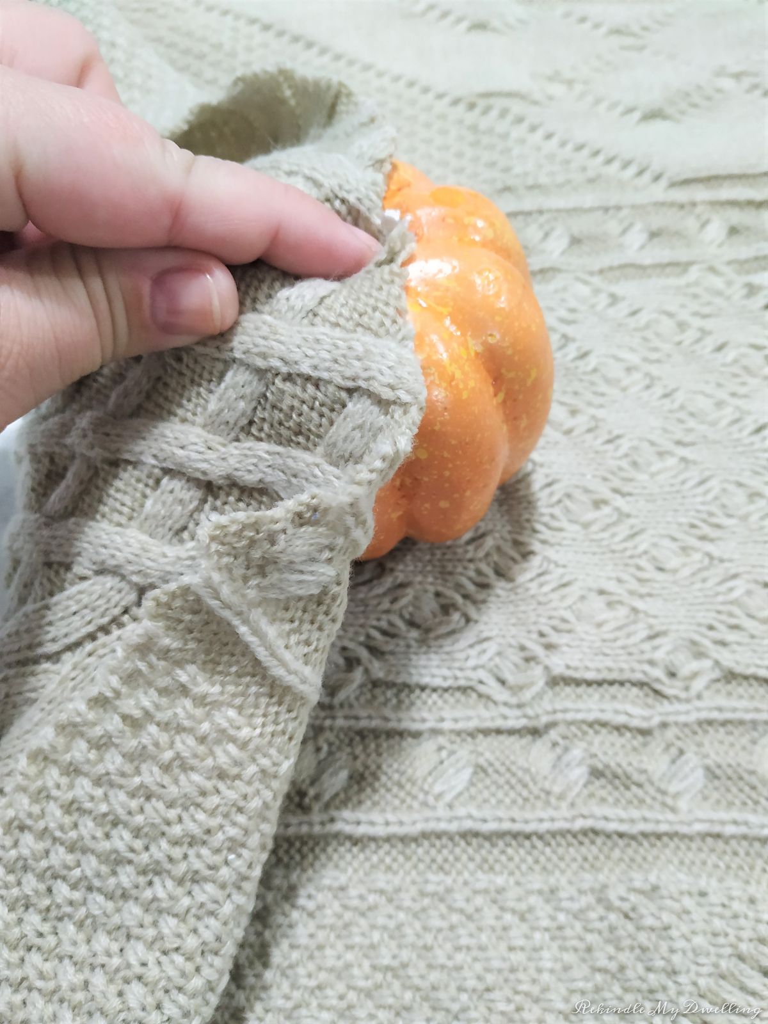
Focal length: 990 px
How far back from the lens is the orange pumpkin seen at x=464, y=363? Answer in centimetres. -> Roughly 18.7 centimeters from the viewpoint.
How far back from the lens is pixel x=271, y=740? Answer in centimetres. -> Roughly 17.1 centimeters from the viewpoint.
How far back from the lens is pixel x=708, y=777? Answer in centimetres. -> Roughly 21.1 centimeters from the viewpoint.
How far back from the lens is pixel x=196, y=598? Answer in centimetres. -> Roughly 16.6 centimeters from the viewpoint.
